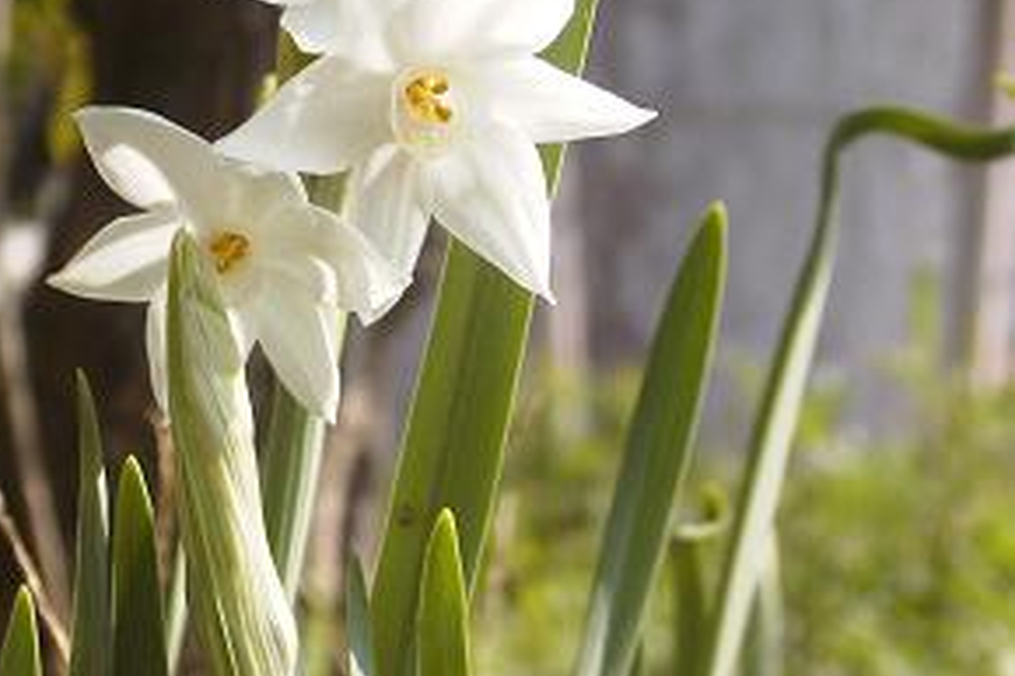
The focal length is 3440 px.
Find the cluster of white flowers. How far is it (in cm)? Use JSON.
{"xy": [362, 89], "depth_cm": 30.6}
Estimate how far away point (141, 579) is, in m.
0.325
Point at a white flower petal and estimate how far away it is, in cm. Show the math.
Pixel: (554, 103)
Edges: (477, 85), (649, 120)
Size in the image = sqrt((649 - 477)^2 + (120 - 85)^2) = 176 px
Real size ≈ 1.6 cm
Depth = focal length * real size / size in the image = 3440 * 1.6 / 176 = 31.3 cm
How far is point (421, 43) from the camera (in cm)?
30.2
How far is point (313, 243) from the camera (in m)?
0.310
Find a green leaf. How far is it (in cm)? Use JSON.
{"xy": [456, 380], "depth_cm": 34.0}
